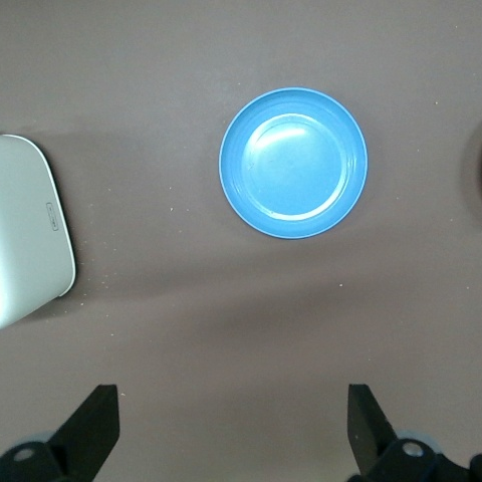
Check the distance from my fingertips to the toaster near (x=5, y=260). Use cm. roughly 36.3cm
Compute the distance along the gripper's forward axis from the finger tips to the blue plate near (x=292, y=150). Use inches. 15.1in or so.
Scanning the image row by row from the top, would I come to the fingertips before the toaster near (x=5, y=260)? No.
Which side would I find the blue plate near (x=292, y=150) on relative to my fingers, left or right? Right, as far as I can tell.
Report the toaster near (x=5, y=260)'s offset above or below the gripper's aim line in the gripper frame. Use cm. It's 2.4cm up in the gripper's frame.
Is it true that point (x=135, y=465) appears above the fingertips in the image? No.
